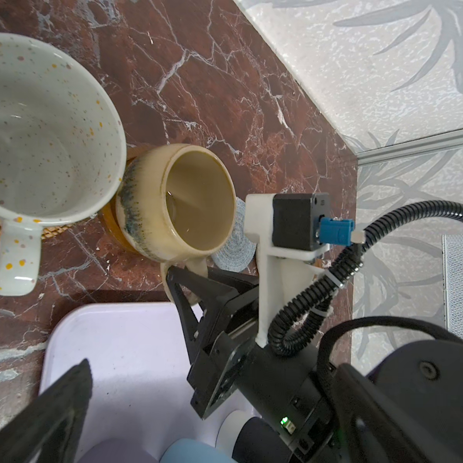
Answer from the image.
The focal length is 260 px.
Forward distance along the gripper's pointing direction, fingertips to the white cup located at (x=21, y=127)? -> The axial distance from the jaws to the white cup located at (x=21, y=127) is 154 millimeters.
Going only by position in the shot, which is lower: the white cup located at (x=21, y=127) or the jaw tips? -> The jaw tips are lower in the shot.
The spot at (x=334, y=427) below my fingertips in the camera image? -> Yes.
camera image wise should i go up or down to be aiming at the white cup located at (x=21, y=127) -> In the wrist camera frame, the gripper points at the white cup located at (x=21, y=127) by going up.
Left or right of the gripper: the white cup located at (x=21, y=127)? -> Relative to the gripper, the white cup located at (x=21, y=127) is on the left.
